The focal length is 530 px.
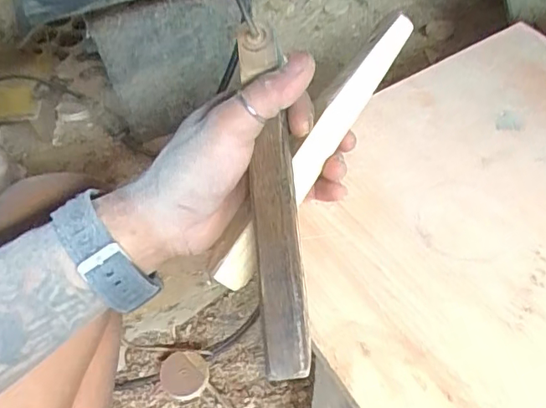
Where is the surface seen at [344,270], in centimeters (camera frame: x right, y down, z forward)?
(4.0, 3.7, 30.1)

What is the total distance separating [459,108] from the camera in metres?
0.383

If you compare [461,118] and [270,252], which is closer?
[270,252]

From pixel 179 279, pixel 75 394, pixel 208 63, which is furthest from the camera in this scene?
pixel 208 63

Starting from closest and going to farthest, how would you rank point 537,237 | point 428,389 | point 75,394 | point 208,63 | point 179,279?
point 428,389, point 537,237, point 75,394, point 179,279, point 208,63

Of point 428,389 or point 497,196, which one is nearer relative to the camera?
point 428,389

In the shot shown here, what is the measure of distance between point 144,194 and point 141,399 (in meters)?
0.391

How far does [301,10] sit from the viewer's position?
3.759 feet

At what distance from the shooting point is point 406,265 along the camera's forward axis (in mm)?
300

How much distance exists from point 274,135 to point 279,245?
0.194 feet

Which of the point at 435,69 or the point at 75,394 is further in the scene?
the point at 435,69

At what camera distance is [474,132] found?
0.367 meters

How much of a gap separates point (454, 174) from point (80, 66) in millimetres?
1059

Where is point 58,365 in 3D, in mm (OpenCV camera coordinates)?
(-135, 102, 335)

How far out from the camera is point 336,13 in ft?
3.789

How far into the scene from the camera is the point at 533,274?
0.975 feet

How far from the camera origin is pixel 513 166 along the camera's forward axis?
34.5 centimetres

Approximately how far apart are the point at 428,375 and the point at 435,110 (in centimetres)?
19.7

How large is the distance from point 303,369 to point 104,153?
75.8cm

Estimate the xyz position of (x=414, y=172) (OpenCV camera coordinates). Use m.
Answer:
(0.092, -0.020, 0.347)

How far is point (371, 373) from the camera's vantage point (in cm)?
26.6

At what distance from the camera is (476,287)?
29.2 cm

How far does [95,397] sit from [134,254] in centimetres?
15.7
